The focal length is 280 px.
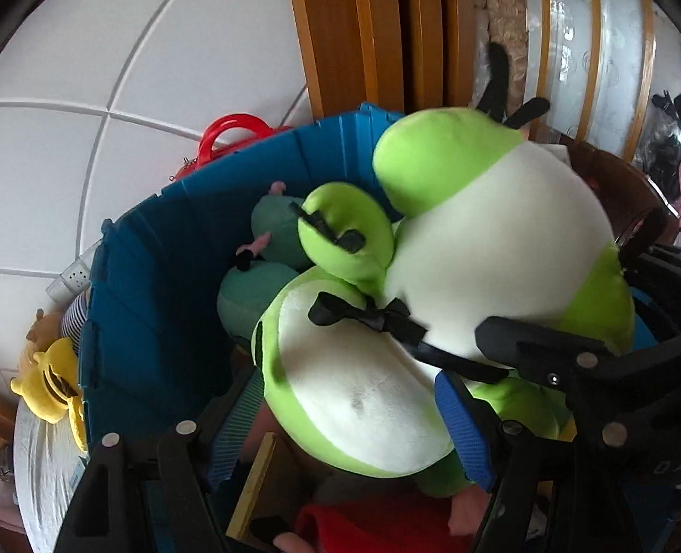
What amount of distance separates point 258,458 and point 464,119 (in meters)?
0.255

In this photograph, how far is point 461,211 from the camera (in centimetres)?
9.4

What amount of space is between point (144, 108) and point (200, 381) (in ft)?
1.841

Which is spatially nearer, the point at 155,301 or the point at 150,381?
the point at 150,381

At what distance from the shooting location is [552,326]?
8.1 cm

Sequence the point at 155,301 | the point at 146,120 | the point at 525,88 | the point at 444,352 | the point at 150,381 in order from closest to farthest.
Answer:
the point at 444,352
the point at 150,381
the point at 155,301
the point at 146,120
the point at 525,88

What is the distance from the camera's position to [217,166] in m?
0.326

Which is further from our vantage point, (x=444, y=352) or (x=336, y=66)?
(x=336, y=66)

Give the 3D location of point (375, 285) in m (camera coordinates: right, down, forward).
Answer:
(0.016, 0.004, 0.128)

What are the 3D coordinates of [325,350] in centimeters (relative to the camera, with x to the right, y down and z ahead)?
(-0.6, 3.1, 11.6)

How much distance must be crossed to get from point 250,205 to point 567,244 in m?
0.380

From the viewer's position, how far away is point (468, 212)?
0.093 m

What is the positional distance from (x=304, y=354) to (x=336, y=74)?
2.014 ft

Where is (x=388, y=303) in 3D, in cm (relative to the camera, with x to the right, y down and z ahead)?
(2.1, 1.2, 12.2)

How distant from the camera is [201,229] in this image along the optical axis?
36.1cm

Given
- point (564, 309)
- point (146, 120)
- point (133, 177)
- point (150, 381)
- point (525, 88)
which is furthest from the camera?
point (525, 88)

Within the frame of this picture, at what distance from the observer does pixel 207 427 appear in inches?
2.73

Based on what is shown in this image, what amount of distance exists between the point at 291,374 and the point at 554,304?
109 mm

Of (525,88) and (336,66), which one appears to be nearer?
(336,66)

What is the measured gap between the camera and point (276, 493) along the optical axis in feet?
0.579

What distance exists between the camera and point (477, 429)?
0.223 feet

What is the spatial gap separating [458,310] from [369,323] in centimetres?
3.8

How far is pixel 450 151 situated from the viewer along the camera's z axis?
8.8 cm
